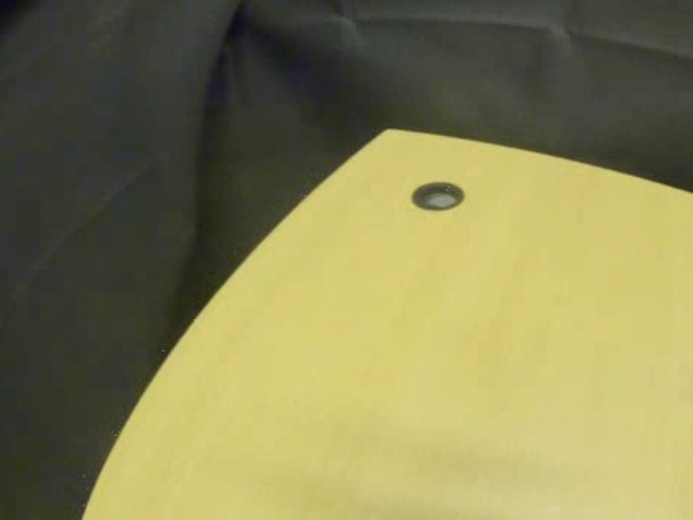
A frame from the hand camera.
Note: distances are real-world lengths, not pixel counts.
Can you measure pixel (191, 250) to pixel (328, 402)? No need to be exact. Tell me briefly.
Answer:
From pixel (191, 250) to pixel (328, 402) it is 0.65 m.
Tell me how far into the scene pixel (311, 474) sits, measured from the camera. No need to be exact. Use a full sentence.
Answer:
From the viewpoint of this photo, pixel (311, 474) is 0.30 m away.
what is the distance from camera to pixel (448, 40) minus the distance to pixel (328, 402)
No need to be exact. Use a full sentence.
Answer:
The camera's distance to pixel (448, 40) is greater than its distance to pixel (328, 402) by 0.26 m.
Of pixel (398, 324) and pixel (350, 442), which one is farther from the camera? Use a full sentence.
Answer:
Comparing how far pixel (350, 442) and pixel (398, 324) are from the camera, the farther is pixel (398, 324).
